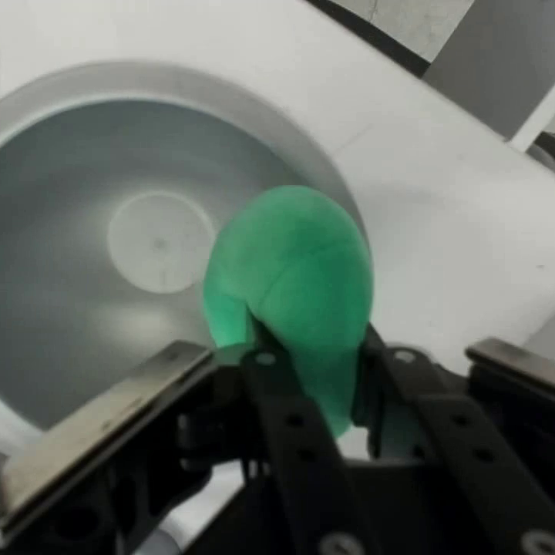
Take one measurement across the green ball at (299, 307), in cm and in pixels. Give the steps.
Physical span ≈ 4.5 cm
Edge pixels: (204, 289), (367, 320)
Span in the image = √((367 - 204)² + (320 - 289)²) = 166 px
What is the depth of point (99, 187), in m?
0.207
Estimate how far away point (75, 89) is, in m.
0.176
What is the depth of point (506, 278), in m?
0.192
